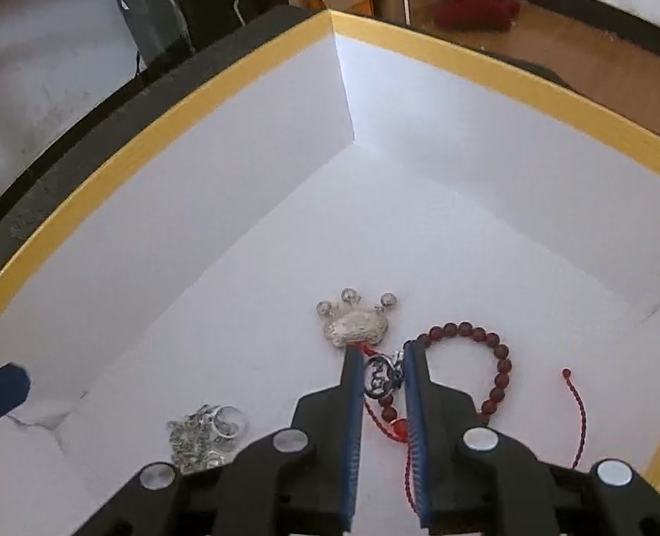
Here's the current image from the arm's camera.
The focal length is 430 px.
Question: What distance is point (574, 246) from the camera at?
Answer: around 0.208 metres

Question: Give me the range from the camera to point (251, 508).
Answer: around 0.064 metres

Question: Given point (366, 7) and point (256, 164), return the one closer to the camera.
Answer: point (256, 164)

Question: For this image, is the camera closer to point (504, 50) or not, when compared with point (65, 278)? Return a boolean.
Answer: false

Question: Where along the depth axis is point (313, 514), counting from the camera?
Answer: around 0.067 metres

